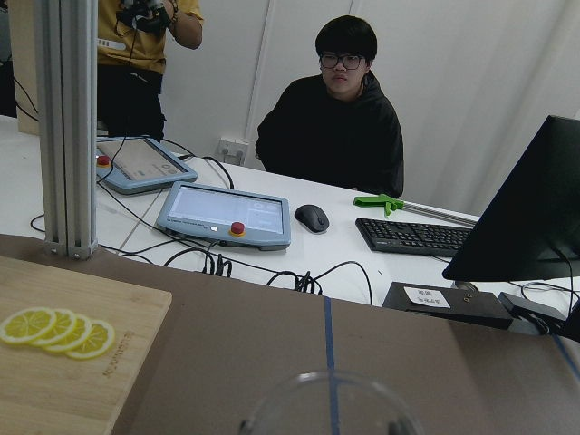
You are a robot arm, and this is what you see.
[INFO] point [82, 251] z distance from camera: 61.3cm
[INFO] measured depth of point [120, 175]: 103.4cm
[INFO] depth difference (point [127, 91] farther than point [4, 372]): 100.5cm
[INFO] measured distance point [120, 175] to point [513, 178]: 85.7cm
[INFO] distance from camera to point [507, 23]: 224.1cm
